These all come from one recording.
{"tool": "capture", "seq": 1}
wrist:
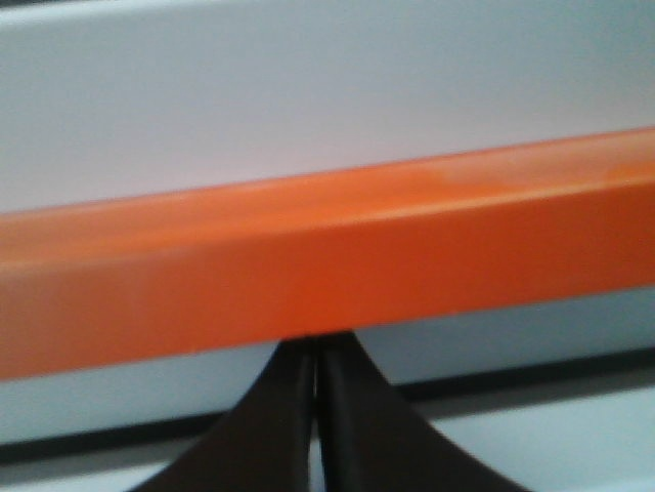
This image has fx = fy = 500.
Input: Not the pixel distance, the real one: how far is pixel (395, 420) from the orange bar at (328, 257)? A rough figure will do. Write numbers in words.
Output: Three centimetres
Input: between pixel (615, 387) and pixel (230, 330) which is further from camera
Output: Pixel (615, 387)
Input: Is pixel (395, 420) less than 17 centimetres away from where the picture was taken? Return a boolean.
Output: True
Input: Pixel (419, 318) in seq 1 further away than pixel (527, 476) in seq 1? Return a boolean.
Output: False
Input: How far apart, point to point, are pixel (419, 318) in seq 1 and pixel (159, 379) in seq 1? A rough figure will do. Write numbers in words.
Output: Eight centimetres
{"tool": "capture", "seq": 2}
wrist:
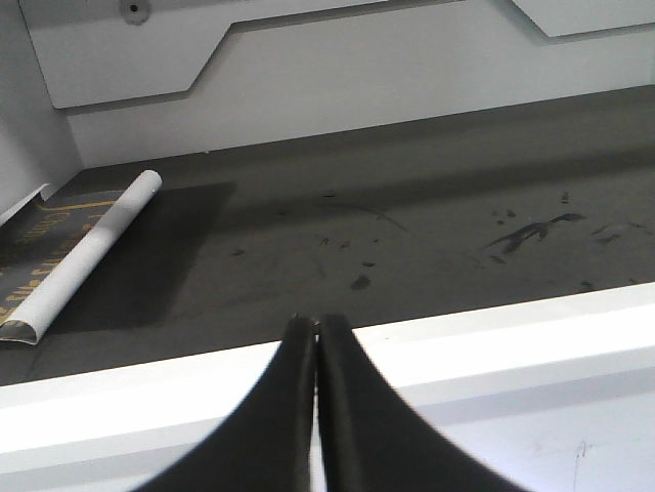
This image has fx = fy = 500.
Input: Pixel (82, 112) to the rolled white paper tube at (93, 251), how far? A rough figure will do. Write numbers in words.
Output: Fifty-four centimetres
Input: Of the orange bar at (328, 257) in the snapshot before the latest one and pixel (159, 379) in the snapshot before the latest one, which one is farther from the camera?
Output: Pixel (159, 379) in the snapshot before the latest one
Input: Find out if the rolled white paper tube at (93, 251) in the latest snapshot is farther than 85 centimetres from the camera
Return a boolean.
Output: False
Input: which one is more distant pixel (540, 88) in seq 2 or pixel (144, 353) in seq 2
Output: Pixel (540, 88) in seq 2
